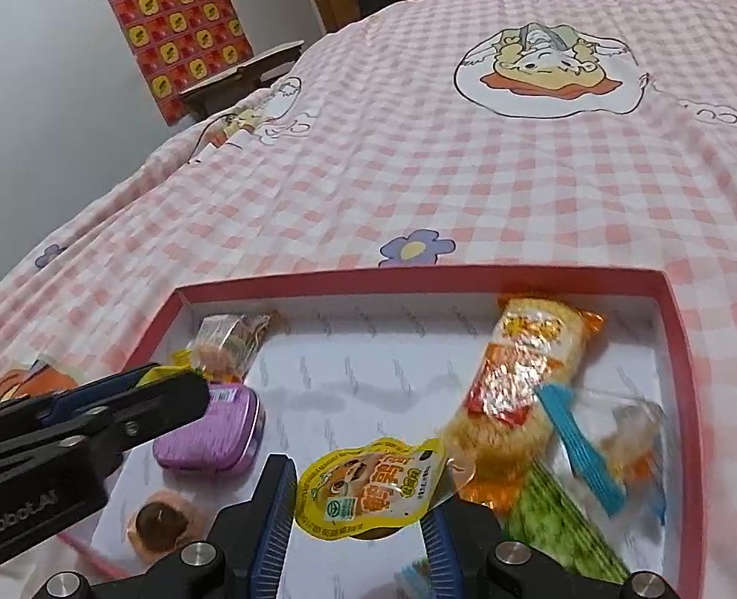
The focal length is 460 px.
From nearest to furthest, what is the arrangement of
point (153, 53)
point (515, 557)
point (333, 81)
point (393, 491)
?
point (515, 557), point (393, 491), point (333, 81), point (153, 53)

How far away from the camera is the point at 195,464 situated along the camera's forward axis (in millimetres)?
194

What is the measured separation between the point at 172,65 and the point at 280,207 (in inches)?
81.25

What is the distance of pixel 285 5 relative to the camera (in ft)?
8.91

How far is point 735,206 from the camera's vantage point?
0.24 metres

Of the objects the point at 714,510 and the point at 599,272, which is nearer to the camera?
the point at 714,510

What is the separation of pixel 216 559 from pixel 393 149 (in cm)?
43.5

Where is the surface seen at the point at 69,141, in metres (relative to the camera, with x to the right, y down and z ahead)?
(-1.176, -0.666, 1.468)

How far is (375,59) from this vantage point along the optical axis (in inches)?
27.37

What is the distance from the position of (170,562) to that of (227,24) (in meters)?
2.84

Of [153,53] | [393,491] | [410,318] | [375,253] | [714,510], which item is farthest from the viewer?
[153,53]

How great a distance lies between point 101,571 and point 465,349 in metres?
0.22

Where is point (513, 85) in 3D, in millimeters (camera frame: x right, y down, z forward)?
(186, -281, 527)

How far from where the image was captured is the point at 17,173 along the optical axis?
1282 millimetres

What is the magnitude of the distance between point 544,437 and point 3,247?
5.857 ft

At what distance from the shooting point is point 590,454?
129mm

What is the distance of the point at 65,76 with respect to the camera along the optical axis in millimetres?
1401

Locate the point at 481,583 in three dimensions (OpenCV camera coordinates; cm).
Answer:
(2.0, 4.7, 6.5)

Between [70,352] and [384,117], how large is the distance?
425 millimetres

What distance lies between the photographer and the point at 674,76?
0.46m

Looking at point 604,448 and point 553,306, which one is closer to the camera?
point 604,448

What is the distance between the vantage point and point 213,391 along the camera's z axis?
0.22 m

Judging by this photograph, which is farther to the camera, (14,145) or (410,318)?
(14,145)
